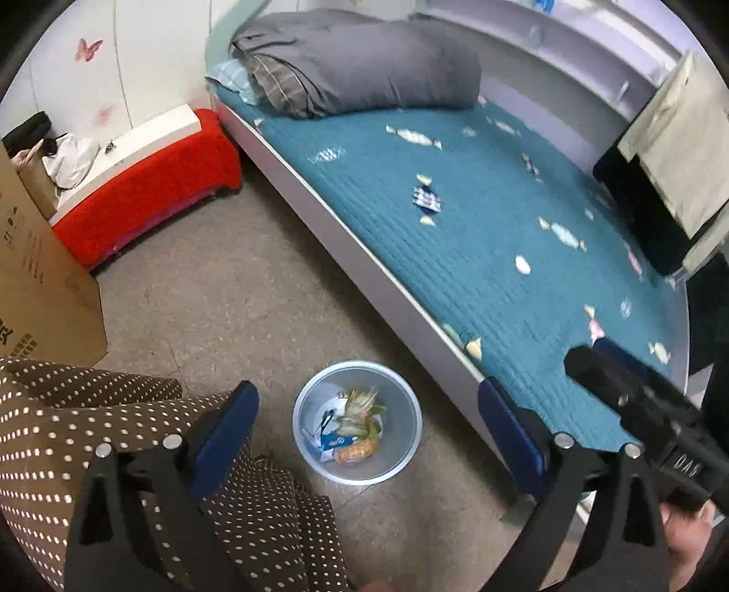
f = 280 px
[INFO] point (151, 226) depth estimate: 85.5 cm
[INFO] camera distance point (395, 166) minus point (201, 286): -24.2 cm
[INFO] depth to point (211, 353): 76.8 cm
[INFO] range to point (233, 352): 78.2 cm
